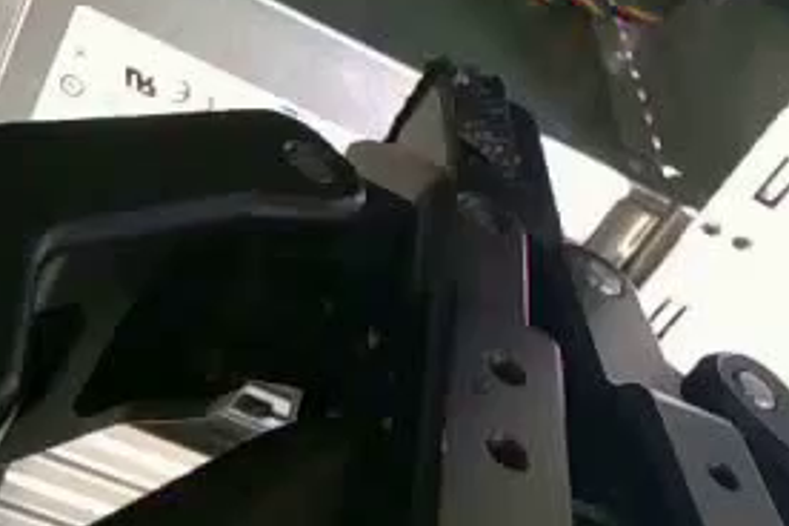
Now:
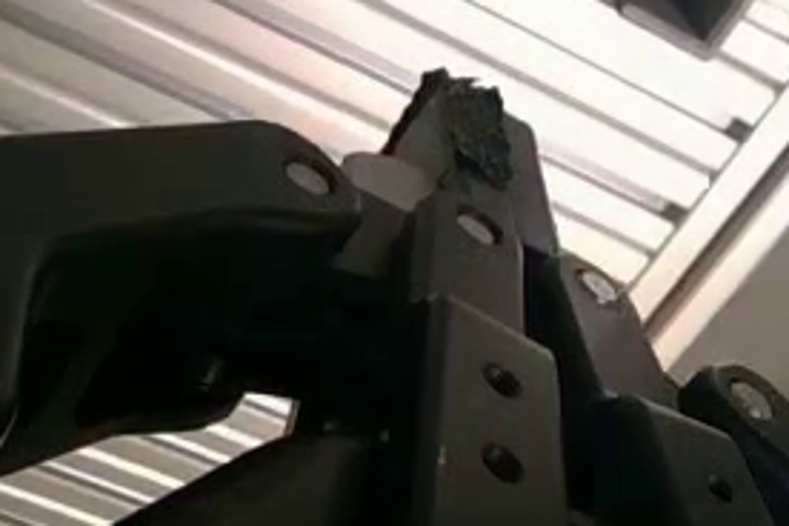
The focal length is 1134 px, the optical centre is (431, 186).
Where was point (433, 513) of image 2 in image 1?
on the gripper
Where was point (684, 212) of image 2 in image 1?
out of view
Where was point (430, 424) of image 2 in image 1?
on the gripper
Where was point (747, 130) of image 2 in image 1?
out of view
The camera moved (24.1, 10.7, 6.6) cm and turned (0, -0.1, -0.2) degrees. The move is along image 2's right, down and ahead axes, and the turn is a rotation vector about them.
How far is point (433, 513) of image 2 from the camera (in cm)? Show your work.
Same point in image 1: it moves with the camera, so can't triangulate
Depth ≈ 7.4 cm
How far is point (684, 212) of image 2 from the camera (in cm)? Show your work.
Same point in image 1: out of view, so can't triangulate
Depth ≈ 42.2 cm
